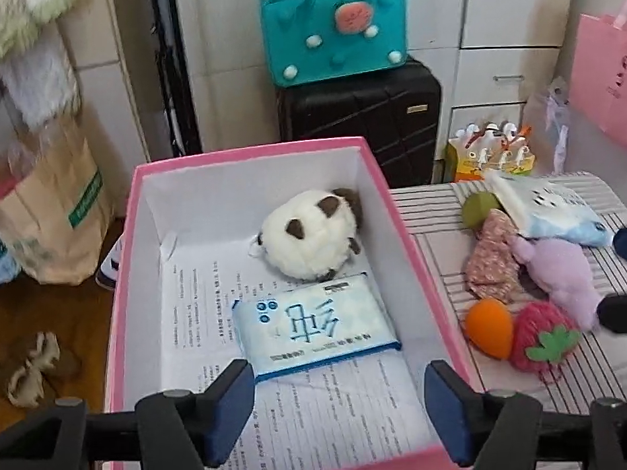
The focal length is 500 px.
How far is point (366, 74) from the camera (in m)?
1.009
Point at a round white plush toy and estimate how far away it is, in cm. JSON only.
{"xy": [307, 237], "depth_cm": 40.7}
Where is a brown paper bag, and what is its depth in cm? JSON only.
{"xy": [54, 219], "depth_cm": 98.2}
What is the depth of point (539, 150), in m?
1.347
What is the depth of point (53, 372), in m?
1.069
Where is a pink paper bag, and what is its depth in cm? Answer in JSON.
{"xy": [623, 85], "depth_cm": 93.5}
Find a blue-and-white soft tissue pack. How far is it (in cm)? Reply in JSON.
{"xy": [333, 321], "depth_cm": 40.6}
